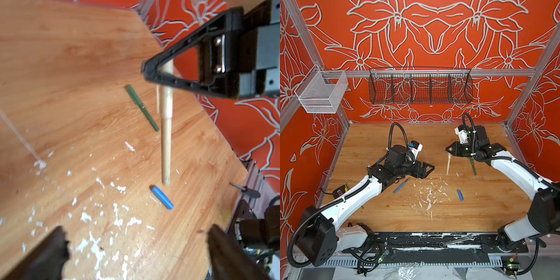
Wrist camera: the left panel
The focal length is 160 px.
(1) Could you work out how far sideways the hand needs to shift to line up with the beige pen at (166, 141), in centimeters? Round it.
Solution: 4 cm right
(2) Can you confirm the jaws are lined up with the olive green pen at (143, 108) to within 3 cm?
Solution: no
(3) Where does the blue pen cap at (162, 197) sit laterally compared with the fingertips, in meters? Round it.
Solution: 0.06 m right
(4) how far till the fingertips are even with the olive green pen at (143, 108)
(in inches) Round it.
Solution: approximately 14 in
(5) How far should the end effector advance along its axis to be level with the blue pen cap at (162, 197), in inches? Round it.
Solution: approximately 8 in
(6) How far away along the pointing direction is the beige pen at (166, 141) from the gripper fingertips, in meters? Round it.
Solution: approximately 0.11 m
